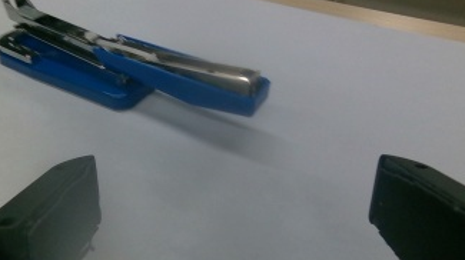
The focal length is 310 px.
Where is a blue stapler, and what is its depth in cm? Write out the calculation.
Pixel: (109, 69)
Endpoints: (116, 109), (138, 40)
Size in the image = sqrt((138 - 116)**2 + (109 - 40)**2) = 72 px
Real size ~ 4.8 cm
Depth = focal length * real size / size in the image = 310 * 4.8 / 72 = 20.7 cm
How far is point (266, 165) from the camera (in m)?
0.174
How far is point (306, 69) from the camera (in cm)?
24.5
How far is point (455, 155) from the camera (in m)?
0.182
